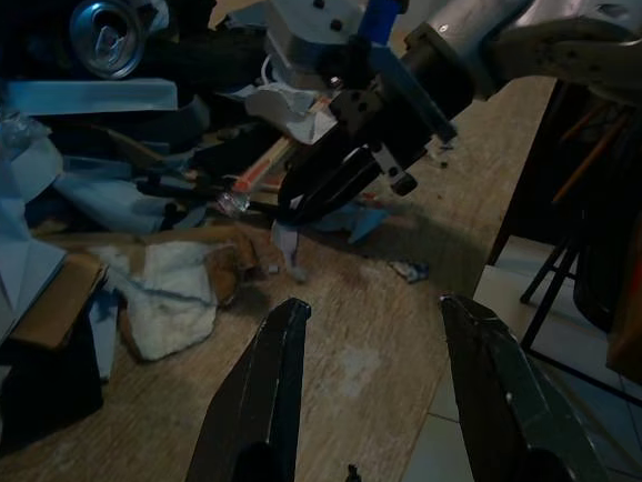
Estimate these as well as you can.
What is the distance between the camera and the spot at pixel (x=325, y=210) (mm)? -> Around 299 mm.
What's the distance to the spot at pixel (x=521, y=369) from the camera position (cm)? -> Around 7.7 cm.
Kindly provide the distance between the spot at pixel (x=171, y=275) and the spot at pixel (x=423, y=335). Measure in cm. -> Around 14.2 cm.
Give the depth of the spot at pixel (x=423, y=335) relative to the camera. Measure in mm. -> Around 255 mm.
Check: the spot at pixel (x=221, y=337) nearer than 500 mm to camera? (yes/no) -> Yes.
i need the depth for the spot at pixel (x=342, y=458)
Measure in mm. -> Around 198 mm.
